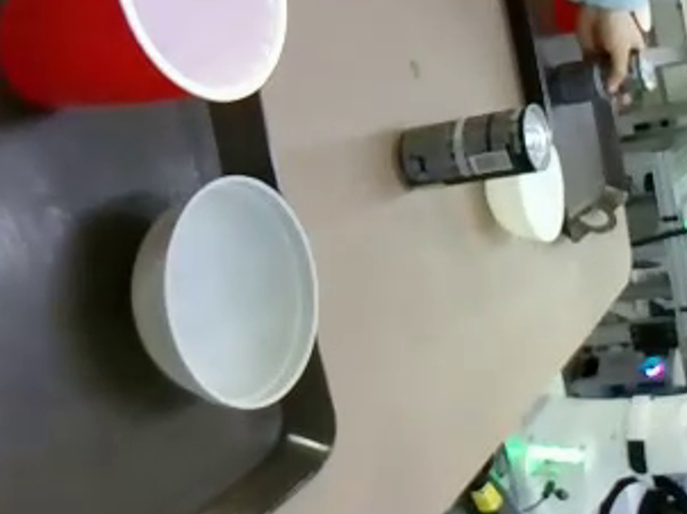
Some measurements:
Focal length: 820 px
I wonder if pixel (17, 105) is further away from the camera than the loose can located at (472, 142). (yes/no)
No
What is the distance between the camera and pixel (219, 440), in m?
0.458 m or so.
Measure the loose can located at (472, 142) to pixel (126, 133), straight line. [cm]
Approximately 27.2 cm.
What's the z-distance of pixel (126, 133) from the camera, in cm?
Pixel (126, 133) sits about 42.0 cm away.
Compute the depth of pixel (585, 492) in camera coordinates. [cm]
Maybe 110.9 cm.
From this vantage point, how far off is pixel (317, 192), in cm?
56.1 cm.
